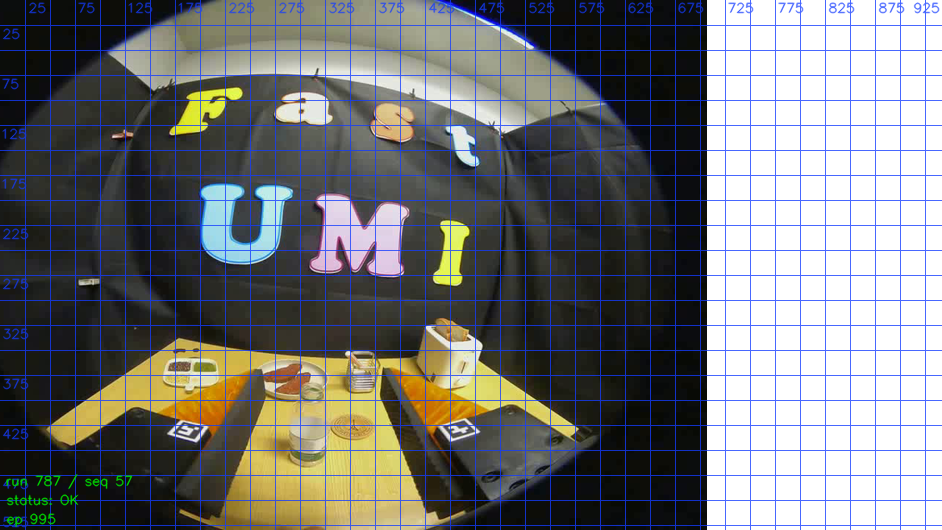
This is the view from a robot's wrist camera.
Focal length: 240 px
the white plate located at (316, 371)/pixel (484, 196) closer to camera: the white plate located at (316, 371)
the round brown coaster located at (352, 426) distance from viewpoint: 0.42 m
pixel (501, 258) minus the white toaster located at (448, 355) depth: 0.54 m
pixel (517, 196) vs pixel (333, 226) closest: pixel (333, 226)
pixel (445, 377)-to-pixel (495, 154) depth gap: 0.57 m
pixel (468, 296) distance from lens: 1.05 m
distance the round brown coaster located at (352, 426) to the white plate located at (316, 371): 0.28 m
